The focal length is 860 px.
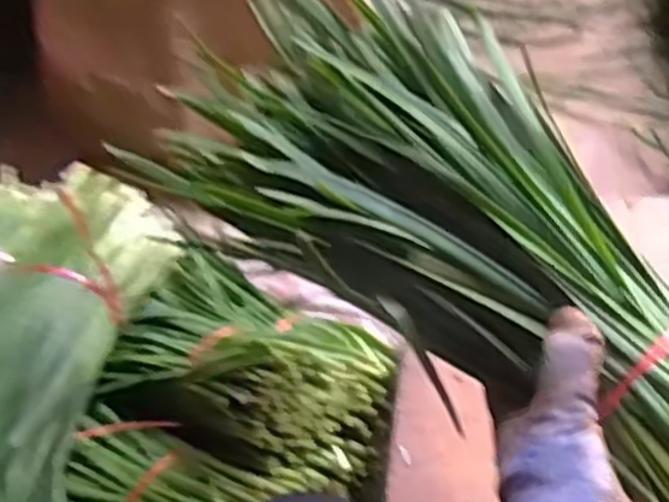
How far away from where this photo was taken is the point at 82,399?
0.73 metres

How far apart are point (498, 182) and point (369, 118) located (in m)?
0.08

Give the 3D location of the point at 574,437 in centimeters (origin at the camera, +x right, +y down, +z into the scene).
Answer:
(11.1, 8.6, 38.0)

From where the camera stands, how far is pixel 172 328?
74.6 cm

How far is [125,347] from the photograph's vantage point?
2.459 ft

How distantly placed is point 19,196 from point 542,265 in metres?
0.59

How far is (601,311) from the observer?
406mm

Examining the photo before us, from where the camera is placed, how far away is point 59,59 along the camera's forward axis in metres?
1.19

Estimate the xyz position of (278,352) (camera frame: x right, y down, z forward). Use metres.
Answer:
(-0.036, 0.076, 0.659)

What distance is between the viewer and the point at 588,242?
423 mm

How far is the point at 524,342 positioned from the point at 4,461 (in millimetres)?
398

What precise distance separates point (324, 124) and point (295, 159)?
0.03 meters

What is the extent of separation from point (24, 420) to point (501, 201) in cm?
38.7

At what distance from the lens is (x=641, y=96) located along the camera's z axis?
1172mm

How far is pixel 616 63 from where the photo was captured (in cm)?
122.9

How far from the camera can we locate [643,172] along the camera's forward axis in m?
1.10

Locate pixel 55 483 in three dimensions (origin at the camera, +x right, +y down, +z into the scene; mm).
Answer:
(-185, 164, 650)
